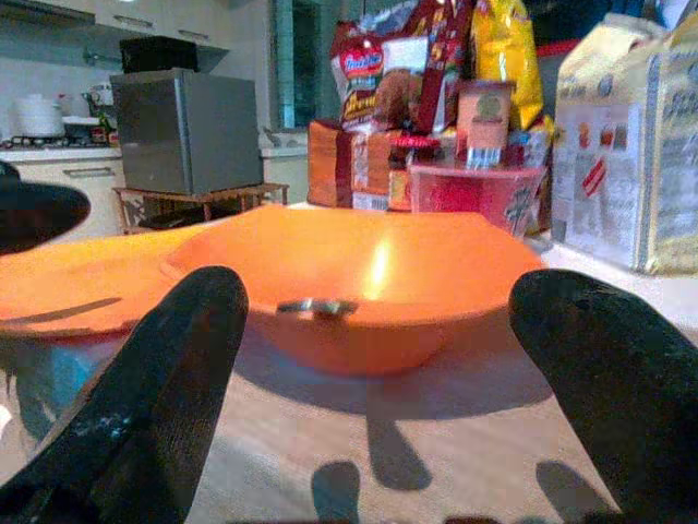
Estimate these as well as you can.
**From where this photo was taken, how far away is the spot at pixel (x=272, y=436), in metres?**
Approximately 0.175 metres.

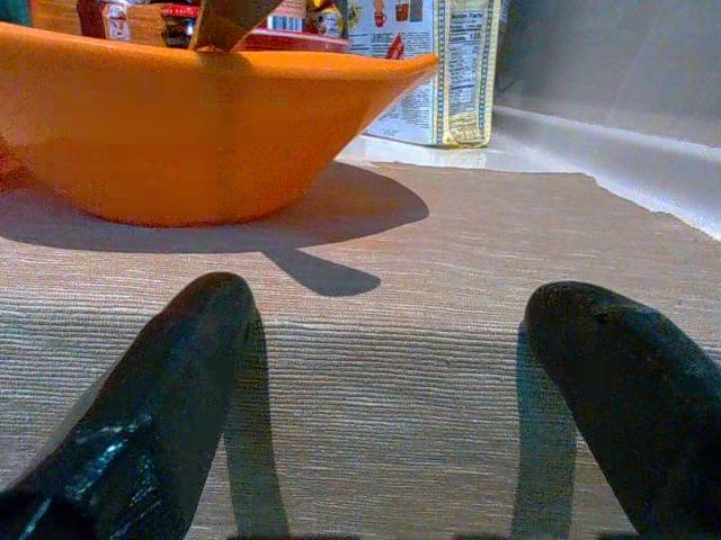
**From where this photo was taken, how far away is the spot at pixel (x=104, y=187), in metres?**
Approximately 0.140 metres.

